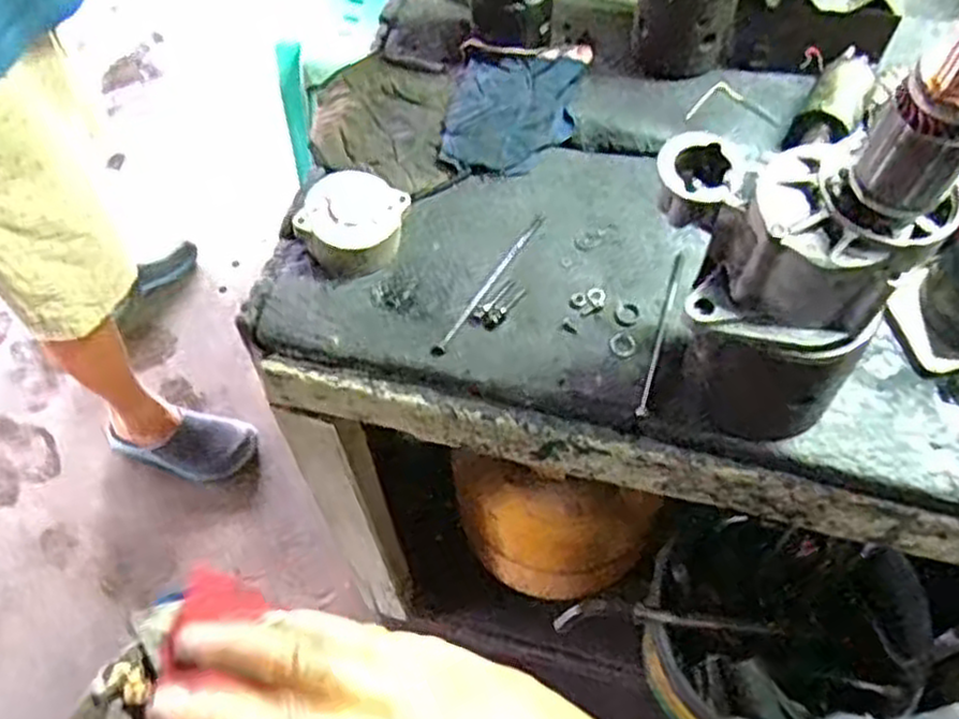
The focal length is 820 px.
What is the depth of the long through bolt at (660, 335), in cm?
66.1
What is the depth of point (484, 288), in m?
0.685
